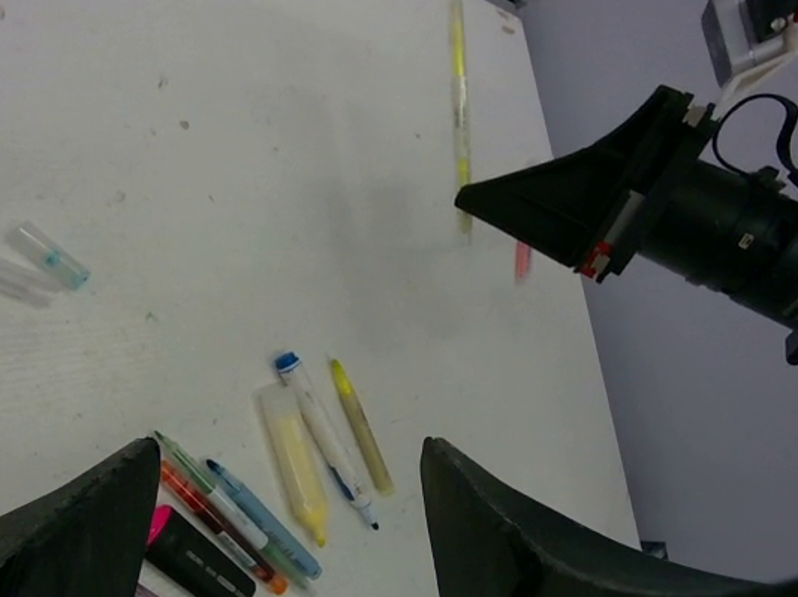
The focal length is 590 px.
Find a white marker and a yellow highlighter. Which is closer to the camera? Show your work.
White marker: pixel (288, 364), depth ≈ 36.9 cm
Yellow highlighter: pixel (358, 421), depth ≈ 40.7 cm
Depths: 36.9 < 40.7
Closer to the camera: white marker
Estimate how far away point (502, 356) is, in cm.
56.4
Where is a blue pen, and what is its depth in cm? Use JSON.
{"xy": [238, 491], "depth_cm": 33.2}
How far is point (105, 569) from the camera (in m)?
0.106
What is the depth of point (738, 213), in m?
0.282
